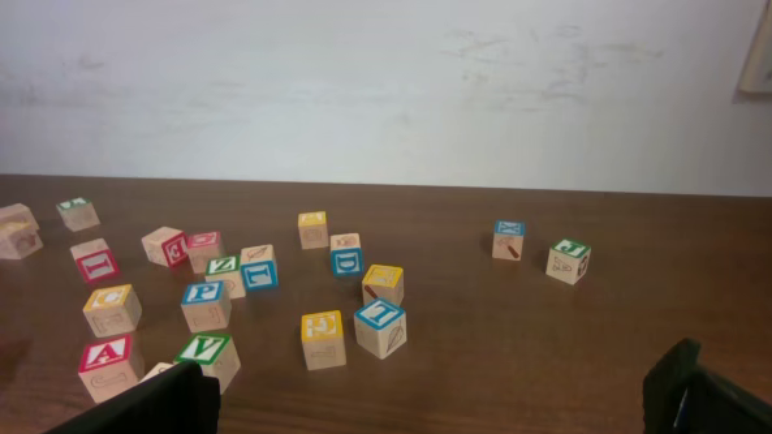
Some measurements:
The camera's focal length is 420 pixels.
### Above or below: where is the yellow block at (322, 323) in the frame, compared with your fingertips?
Above.

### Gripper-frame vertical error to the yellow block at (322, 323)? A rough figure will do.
13 centimetres down.

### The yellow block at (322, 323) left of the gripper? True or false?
True.

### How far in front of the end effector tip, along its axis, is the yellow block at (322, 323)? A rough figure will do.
Roughly 20 centimetres.

